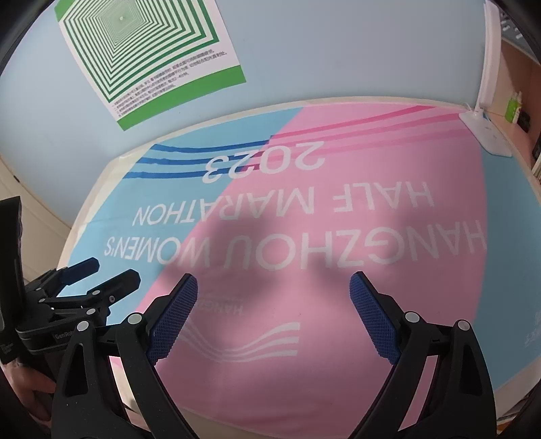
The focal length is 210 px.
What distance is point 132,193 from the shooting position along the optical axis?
1.383ft

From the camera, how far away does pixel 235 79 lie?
0.417 metres

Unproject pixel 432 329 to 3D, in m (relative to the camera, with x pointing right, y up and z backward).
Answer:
(0.065, -0.045, -0.057)

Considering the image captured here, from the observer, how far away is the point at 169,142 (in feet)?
1.657

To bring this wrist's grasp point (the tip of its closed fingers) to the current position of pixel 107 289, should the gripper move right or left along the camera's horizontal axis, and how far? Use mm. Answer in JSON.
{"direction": "left", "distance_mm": 121}

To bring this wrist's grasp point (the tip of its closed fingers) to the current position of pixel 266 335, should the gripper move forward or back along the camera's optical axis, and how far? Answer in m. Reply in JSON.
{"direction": "forward", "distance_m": 0.068}

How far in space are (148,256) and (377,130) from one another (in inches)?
18.15

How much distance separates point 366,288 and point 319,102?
449mm

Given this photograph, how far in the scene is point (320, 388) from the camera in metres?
0.151

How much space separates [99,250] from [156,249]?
0.217 m

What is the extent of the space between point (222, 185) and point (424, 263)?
318 millimetres

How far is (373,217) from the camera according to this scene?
0.237m

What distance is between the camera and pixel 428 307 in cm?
16.1

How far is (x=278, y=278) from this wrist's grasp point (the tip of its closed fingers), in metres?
0.104

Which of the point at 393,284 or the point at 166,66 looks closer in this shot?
the point at 393,284

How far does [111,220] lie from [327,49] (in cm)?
64.3

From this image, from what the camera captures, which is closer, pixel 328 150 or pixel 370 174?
pixel 370 174

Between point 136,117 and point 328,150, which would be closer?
point 328,150

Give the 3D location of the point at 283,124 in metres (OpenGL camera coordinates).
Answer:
(0.020, 0.196, -0.393)

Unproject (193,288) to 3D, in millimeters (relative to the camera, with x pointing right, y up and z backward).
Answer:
(-45, -38, -105)

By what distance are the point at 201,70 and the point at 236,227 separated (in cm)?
41.8

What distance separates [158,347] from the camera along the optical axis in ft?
0.206

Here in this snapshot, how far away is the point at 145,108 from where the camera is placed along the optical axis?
479 millimetres

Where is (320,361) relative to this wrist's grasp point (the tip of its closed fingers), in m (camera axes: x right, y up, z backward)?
(0.045, -0.105, -0.039)

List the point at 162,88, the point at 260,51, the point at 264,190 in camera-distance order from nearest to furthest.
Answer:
the point at 264,190 < the point at 260,51 < the point at 162,88

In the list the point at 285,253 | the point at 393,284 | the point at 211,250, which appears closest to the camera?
the point at 393,284

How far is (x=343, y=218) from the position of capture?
0.248 meters
